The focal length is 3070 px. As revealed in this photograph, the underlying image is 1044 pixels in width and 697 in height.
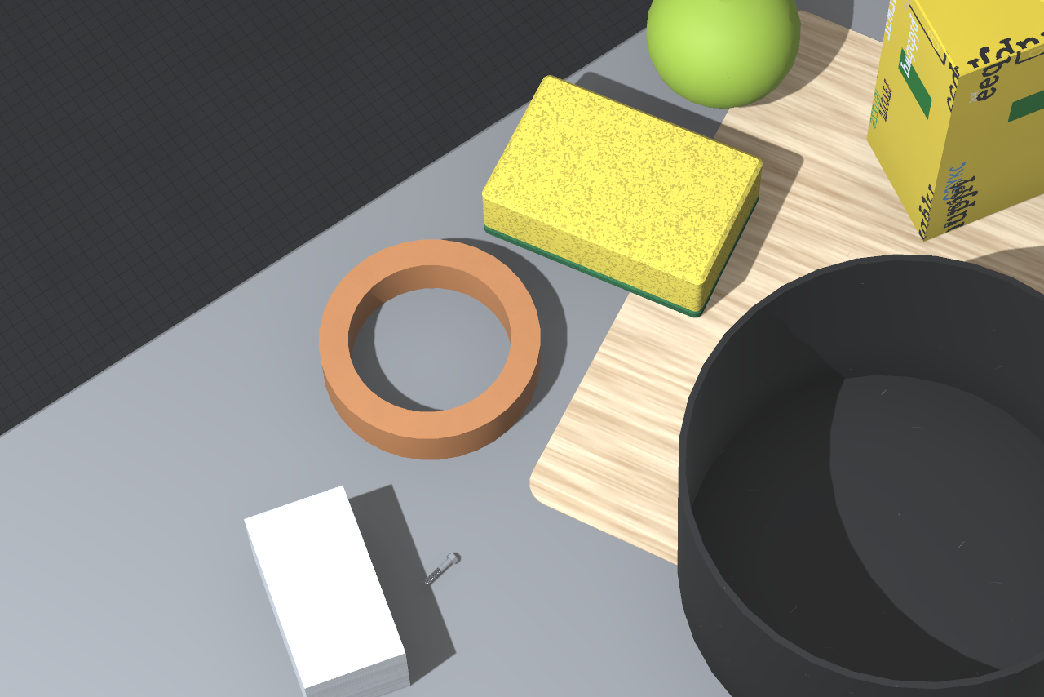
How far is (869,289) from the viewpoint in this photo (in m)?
1.361

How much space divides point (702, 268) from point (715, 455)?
0.285ft

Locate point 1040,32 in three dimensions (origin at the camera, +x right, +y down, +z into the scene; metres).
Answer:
(0.226, -0.138, 1.342)

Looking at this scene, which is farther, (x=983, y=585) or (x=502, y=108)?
(x=502, y=108)

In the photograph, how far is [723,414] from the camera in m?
1.388

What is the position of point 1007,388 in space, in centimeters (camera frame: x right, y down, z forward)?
(22.3, 1.9, 141.0)

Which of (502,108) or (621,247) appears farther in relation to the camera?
(502,108)

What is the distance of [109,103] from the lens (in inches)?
98.62

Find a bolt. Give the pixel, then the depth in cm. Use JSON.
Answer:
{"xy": [441, 568], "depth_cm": 140.0}

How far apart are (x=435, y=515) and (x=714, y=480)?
130 mm

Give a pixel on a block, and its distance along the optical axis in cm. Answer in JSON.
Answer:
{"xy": [328, 598], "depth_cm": 135.3}

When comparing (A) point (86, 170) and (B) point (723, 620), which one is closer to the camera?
(B) point (723, 620)

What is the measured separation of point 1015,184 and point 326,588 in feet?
1.257

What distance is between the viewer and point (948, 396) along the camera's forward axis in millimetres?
1433

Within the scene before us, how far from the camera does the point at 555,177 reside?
1448 mm

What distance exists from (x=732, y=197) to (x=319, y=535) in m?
0.255

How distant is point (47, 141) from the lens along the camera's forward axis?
2490 millimetres

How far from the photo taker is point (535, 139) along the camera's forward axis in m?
1.457

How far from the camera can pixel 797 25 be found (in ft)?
4.829
